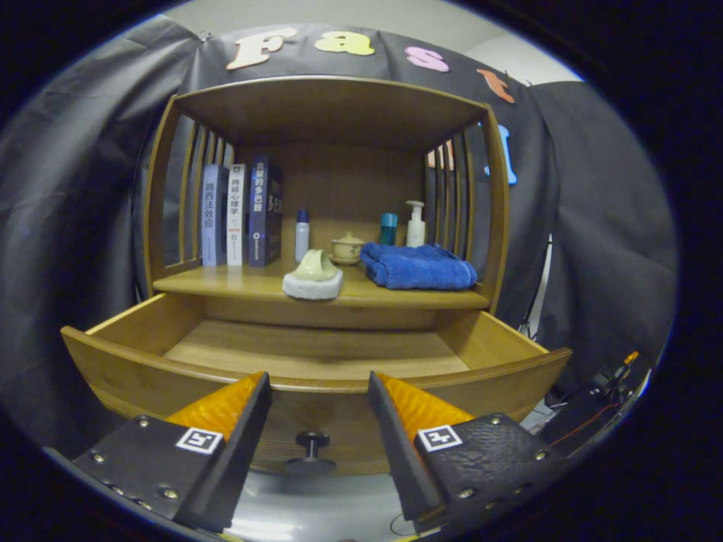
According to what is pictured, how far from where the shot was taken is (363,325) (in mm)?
469

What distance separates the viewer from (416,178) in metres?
0.652

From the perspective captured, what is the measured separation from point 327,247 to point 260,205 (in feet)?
0.789

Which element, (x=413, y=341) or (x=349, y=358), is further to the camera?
(x=413, y=341)

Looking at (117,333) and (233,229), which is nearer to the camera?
(117,333)

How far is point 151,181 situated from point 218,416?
1.295ft

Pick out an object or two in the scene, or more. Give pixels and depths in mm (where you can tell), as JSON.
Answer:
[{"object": "wooden drawer", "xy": [137, 369]}, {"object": "countertop", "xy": [235, 284], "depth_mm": 324}, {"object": "small bottle", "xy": [302, 235], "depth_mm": 549}, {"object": "lidded cup", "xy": [347, 248], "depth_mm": 551}, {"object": "pump bottle", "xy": [415, 223], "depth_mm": 599}, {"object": "folded blue towel", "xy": [417, 266], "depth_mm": 377}]

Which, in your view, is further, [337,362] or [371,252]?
[371,252]

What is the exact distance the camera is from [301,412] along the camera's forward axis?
0.135 m

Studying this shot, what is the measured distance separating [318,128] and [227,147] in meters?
0.266

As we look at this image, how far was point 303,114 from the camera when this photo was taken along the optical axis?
401mm

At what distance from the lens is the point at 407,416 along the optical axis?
3.56 inches

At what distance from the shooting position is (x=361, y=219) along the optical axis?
25.69 inches

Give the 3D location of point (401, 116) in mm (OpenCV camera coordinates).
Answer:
(96, -360, 404)

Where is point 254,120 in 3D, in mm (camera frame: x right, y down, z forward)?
(-212, -385, 403)

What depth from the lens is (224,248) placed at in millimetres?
473

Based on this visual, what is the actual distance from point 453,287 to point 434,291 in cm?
3.8

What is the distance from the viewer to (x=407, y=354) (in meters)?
0.390
